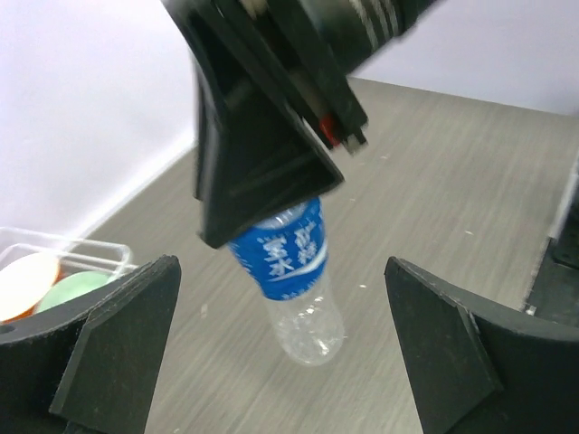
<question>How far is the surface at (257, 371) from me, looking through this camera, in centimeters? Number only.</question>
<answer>46.2</answer>
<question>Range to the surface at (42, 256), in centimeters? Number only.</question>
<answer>56.6</answer>
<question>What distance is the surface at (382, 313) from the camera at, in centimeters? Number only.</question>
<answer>48.2</answer>
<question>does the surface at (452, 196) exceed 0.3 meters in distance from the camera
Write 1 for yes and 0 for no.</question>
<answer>1</answer>
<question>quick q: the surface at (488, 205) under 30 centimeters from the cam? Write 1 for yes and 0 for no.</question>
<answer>0</answer>
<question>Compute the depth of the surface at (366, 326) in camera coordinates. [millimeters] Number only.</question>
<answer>473</answer>
